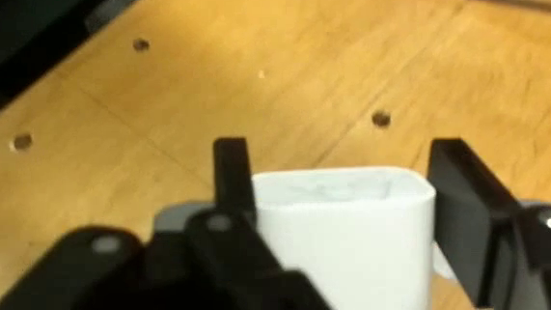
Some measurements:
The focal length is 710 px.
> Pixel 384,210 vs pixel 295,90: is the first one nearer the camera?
yes
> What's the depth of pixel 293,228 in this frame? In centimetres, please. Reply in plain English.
From the look of it, pixel 293,228 is 15.5 cm from the camera.
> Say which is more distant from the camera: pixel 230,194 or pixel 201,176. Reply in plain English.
Of pixel 230,194 and pixel 201,176, the more distant from the viewpoint is pixel 201,176.
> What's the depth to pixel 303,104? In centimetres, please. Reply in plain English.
Pixel 303,104 has a depth from the camera of 35.7 cm.
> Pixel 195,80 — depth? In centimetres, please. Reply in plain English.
From where the picture was taken, pixel 195,80 is about 36.8 cm away.
